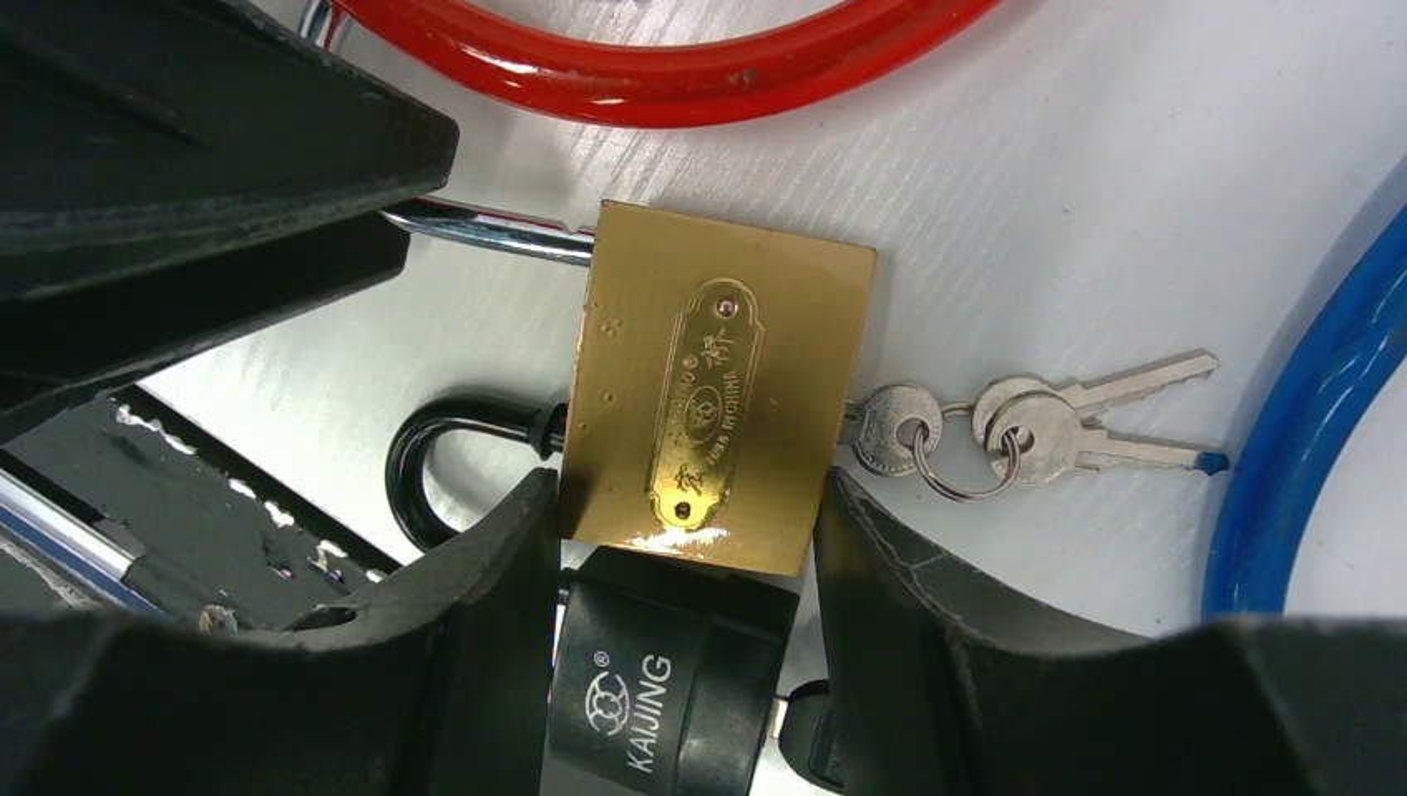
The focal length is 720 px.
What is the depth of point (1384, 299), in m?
0.111
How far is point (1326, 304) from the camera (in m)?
0.116
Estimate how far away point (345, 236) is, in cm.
14.0
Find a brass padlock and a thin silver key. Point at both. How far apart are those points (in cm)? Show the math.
Brass padlock: at (725, 302), depth: about 12.8 cm
Thin silver key: at (901, 405), depth: about 14.3 cm
Offset across the image: about 4.0 cm
Depth offset = 14.3 - 12.8 = 1.5 cm
Total distance = sqrt(offset across the image^2 + depth offset^2) = sqrt(4.0^2 + 1.5^2) = 4.3 cm
